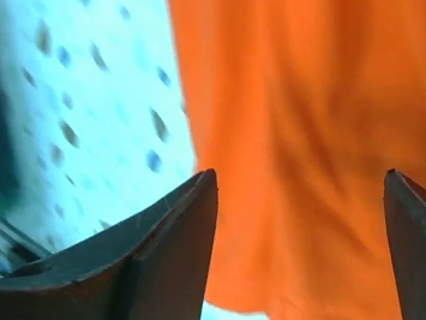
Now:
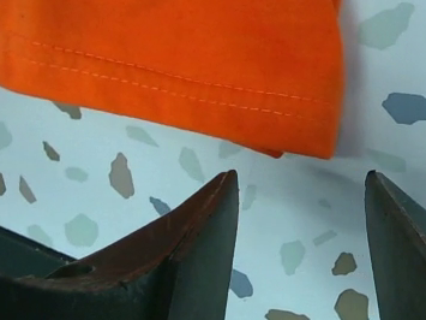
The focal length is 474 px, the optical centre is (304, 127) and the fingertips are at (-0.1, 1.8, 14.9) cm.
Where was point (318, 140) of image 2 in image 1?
out of view
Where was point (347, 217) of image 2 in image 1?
out of view
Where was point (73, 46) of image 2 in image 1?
[334, 314]
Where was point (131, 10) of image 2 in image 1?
[377, 281]
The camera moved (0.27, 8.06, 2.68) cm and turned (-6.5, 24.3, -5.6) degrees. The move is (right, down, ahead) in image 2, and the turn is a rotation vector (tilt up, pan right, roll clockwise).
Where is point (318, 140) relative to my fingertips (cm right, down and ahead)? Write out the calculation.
In image 1: out of view, so can't triangulate
Depth: about 15.7 cm
Right of the camera = (x - centre x) * depth / focal length = (318 - 304) * 15.7 / 474 = 0.5 cm
Down from the camera = (y - centre y) * depth / focal length = (140 - 127) * 15.7 / 474 = 0.4 cm
From the fingertips = (right, down, depth) - fingertips = (0.5, 0.4, 15.7) - (-0.1, 1.8, 14.9) = (0.6, -1.4, 0.8) cm
Would the fingertips close on that exact spot? no
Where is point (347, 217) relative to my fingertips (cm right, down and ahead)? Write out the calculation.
In image 1: out of view, so can't triangulate
Depth: about 17.9 cm
Right of the camera = (x - centre x) * depth / focal length = (347 - 304) * 17.9 / 474 = 1.6 cm
Down from the camera = (y - centre y) * depth / focal length = (217 - 127) * 17.9 / 474 = 3.4 cm
From the fingertips = (right, down, depth) - fingertips = (1.6, 3.4, 17.9) - (-0.1, 1.8, 14.9) = (1.7, 1.6, 3.0) cm
Would the fingertips close on that exact spot? no
